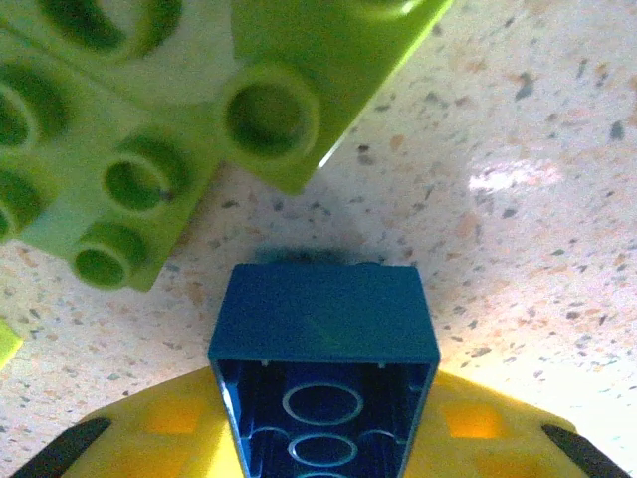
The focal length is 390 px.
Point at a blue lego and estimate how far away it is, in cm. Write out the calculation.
Location: (323, 354)
Edge pixels: (214, 370), (435, 370)
Apparent size = 435 − 214 = 221 px
True size ≈ 3.1 cm
Depth = focal length × true size ÷ apparent size = 390 × 3.1 ÷ 221 = 5.5 cm
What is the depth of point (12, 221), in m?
0.052
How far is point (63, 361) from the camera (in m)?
0.093
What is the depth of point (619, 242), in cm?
7.0
